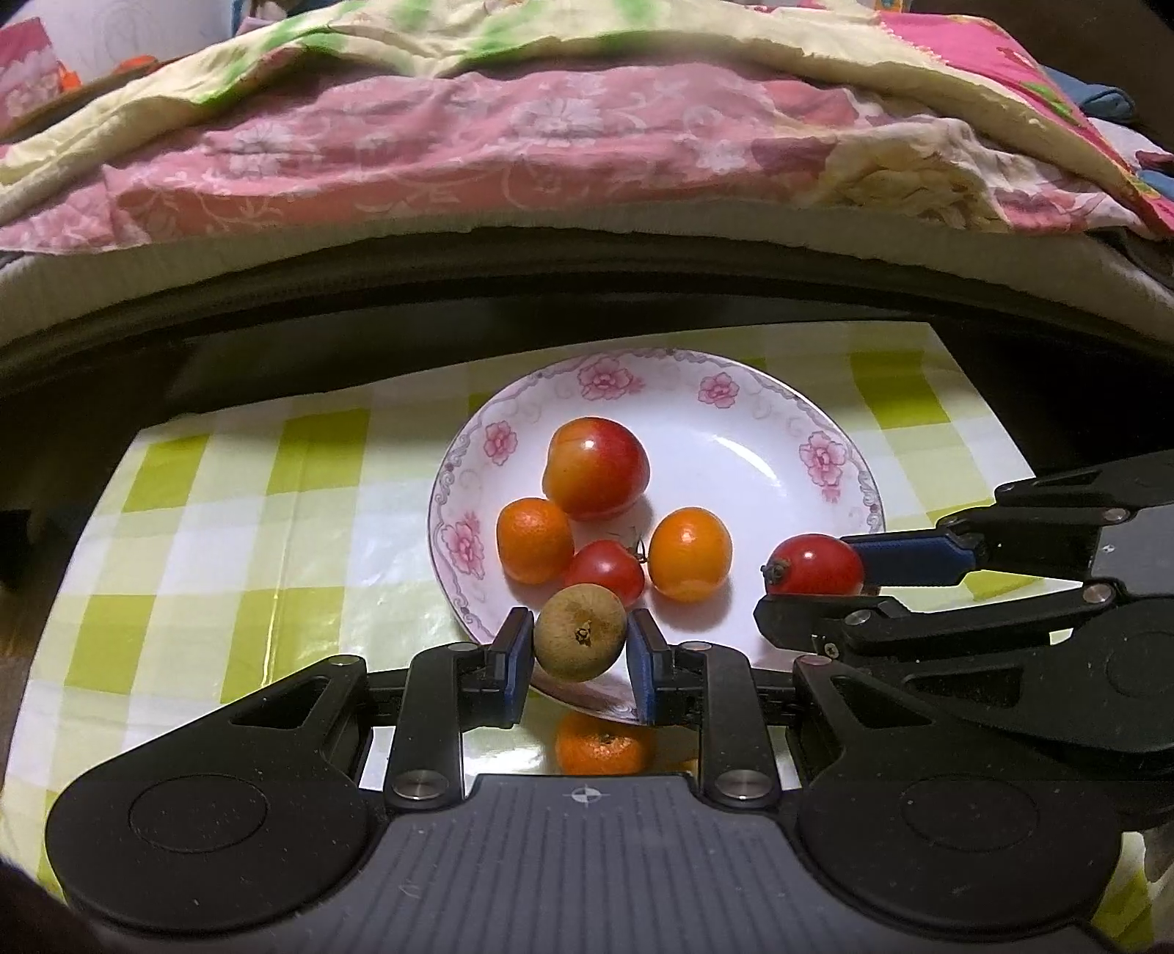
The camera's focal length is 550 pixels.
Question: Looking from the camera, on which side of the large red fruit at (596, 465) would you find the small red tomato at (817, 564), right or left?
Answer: Right.

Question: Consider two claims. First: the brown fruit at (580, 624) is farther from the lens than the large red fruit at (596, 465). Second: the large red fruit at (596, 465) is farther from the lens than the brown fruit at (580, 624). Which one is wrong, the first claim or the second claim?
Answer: The first claim.

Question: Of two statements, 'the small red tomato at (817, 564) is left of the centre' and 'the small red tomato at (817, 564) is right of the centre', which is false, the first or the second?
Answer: The first.

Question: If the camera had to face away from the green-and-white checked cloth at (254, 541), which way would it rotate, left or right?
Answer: Right.

